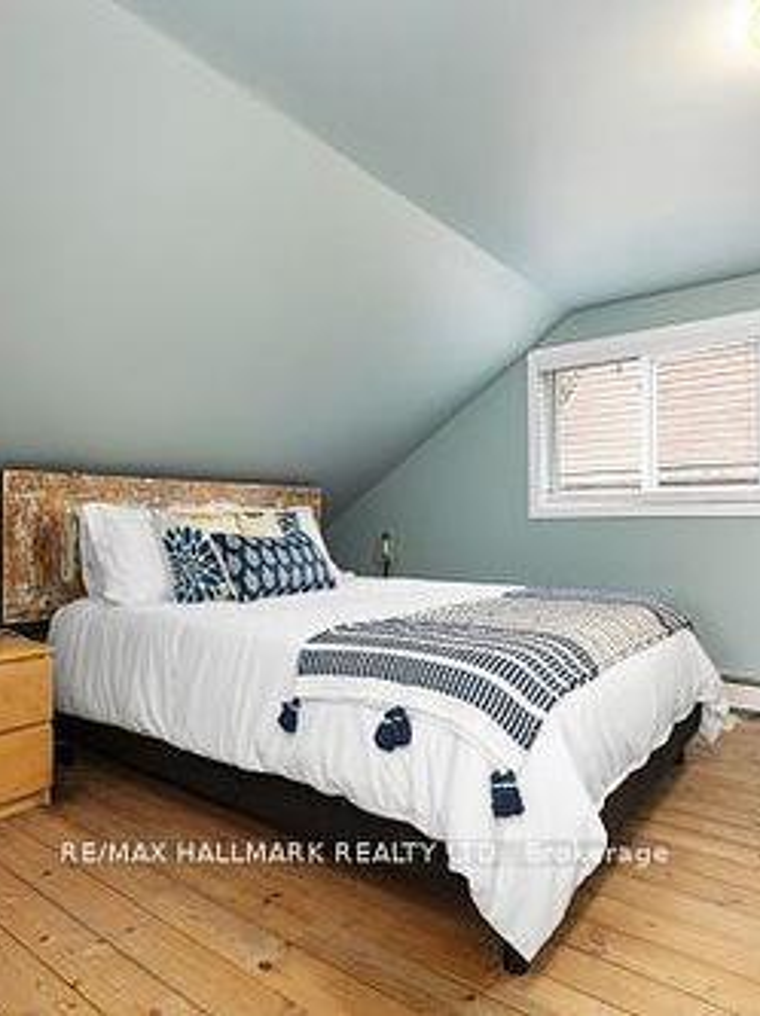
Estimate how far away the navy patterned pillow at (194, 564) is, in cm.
295.3
